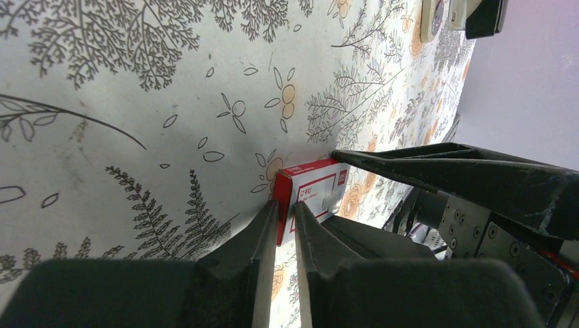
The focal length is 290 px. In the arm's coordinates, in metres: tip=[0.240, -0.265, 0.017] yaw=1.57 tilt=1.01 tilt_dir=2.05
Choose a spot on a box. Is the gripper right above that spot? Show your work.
Box: at (310, 182)
Where the gripper would land: (286, 204)
Gap right in the picture ~ 0.018 m
Gap up in the picture ~ 0.005 m
Picture right, in the arm's axes = (cos(yaw), sin(yaw)) = (cos(1.57), sin(1.57)) = (0.001, 1.000)
Picture up, in the arm's axes = (-sin(yaw), cos(yaw)) = (-1.000, 0.001)
Move = gap right * picture right + gap up * picture up = 0.018 * (0.001, 1.000) + 0.005 * (-1.000, 0.001) = (-0.005, 0.018) m
Target = tip + move = (0.240, -0.265) + (-0.005, 0.018) = (0.235, -0.247) m
Length of the move = sqrt((-0.005)**2 + 0.018**2) = 0.019 m
Lined up (within 0.02 m)? 0.019 < 0.02, so yes
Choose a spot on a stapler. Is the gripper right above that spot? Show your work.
Stapler: at (475, 17)
Where the gripper would land: (286, 204)
Gap right in the picture ~ 0.203 m
Gap up in the picture ~ 0.087 m
Picture right, in the arm's axes = (cos(yaw), sin(yaw)) = (cos(1.57), sin(1.57)) = (0.001, 1.000)
Picture up, in the arm's axes = (-sin(yaw), cos(yaw)) = (-1.000, 0.001)
Move = gap right * picture right + gap up * picture up = 0.203 * (0.001, 1.000) + 0.087 * (-1.000, 0.001) = (-0.087, 0.203) m
Target = tip + move = (0.240, -0.265) + (-0.087, 0.203) = (0.153, -0.062) m
Length of the move = sqrt((-0.087)**2 + 0.203**2) = 0.221 m
Lined up (within 0.02 m)? 0.221 >= 0.02, so no
